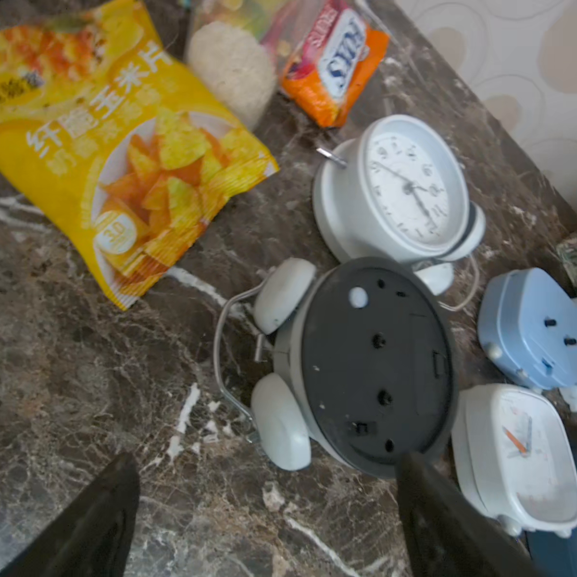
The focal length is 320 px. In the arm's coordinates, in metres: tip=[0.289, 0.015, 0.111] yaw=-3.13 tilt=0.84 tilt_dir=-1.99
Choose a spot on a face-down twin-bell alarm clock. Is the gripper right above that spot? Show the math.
Face-down twin-bell alarm clock: at (373, 365)
Spot straight below the gripper: (191, 428)
Error right in the picture ≈ 0.089 m
Error up in the picture ≈ 0.033 m
Picture right, in the arm's axes = (cos(yaw), sin(yaw)) = (cos(-3.13), sin(-3.13)) = (-1.000, -0.012)
Picture up, in the arm's axes = (-sin(yaw), cos(yaw)) = (0.012, -1.000)
Move = error right * picture right + error up * picture up = 0.089 * (-1.000, -0.012) + 0.033 * (0.012, -1.000) = (-0.089, -0.034) m
Target = tip + move = (0.289, 0.015) + (-0.089, -0.034) = (0.200, -0.019) m
Distance to move = sqrt((-0.089)^2 + (-0.034)^2) = 0.095 m
Lined up (within 0.02 m)? 0.095 >= 0.02, so no
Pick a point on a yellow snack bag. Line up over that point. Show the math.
Yellow snack bag: at (94, 151)
Spot straight below the gripper: (191, 428)
Error right in the picture ≈ -0.065 m
Error up in the picture ≈ 0.132 m
Picture right, in the arm's axes = (cos(yaw), sin(yaw)) = (cos(-3.13), sin(-3.13)) = (-1.000, -0.012)
Picture up, in the arm's axes = (-sin(yaw), cos(yaw)) = (0.012, -1.000)
Move = error right * picture right + error up * picture up = -0.065 * (-1.000, -0.012) + 0.132 * (0.012, -1.000) = (0.067, -0.131) m
Target = tip + move = (0.289, 0.015) + (0.067, -0.131) = (0.356, -0.116) m
Distance to move = sqrt(0.067^2 + (-0.131)^2) = 0.147 m
Lined up already (within 0.02 m)? 0.147 >= 0.02, so no
